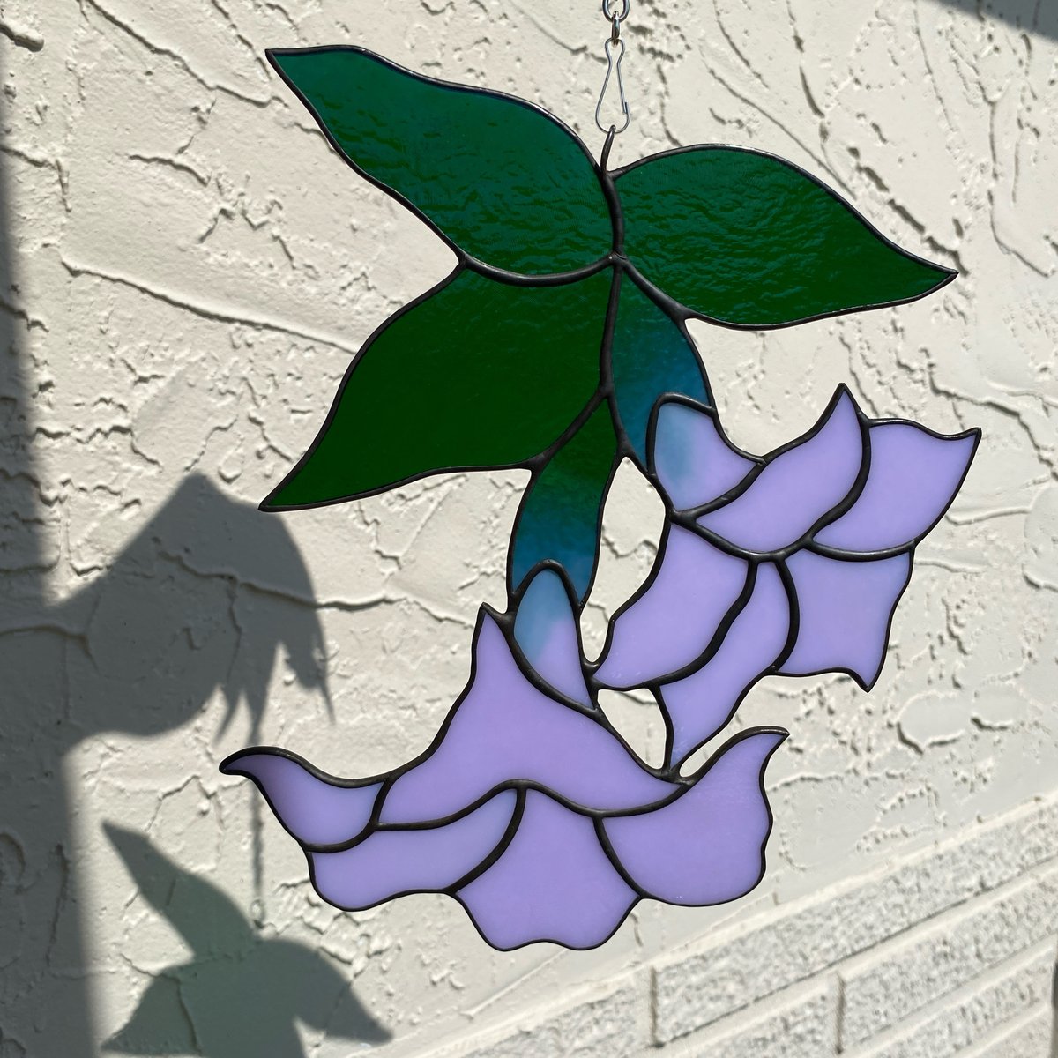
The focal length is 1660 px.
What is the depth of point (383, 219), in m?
0.655
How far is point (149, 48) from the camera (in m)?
0.594
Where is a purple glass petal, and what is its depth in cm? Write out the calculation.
Pixel: (517, 748)
Edge pixels: (401, 776), (672, 784)
Apparent size = √((672 − 401)² + (784 − 776)²) = 271 px
Actual size ≈ 7.7 cm
Depth = focal length × actual size ÷ apparent size = 1660 × 7.7 ÷ 271 = 47.2 cm
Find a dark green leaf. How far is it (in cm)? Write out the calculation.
Pixel: (456, 386)
Edge pixels: (265, 501), (608, 294)
Apparent size = √((608 − 265)² + (501 − 294)²) = 401 px
Actual size ≈ 11.2 cm
Depth = focal length × actual size ÷ apparent size = 1660 × 11.2 ÷ 401 = 46.4 cm
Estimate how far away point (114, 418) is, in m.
0.602
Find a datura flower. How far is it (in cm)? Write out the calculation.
Pixel: (530, 808)
Edge pixels: (221, 769), (767, 815)
Apparent size = √((767 − 221)² + (815 − 769)²) = 548 px
Actual size ≈ 15.7 cm
Depth = focal length × actual size ÷ apparent size = 1660 × 15.7 ÷ 548 = 47.6 cm
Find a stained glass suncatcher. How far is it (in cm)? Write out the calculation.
Pixel: (571, 416)
Edge pixels: (591, 942), (609, 137)
Apparent size = √((609 − 591)² + (942 − 137)²) = 805 px
Actual size ≈ 23.2 cm
Depth = focal length × actual size ÷ apparent size = 1660 × 23.2 ÷ 805 = 47.8 cm
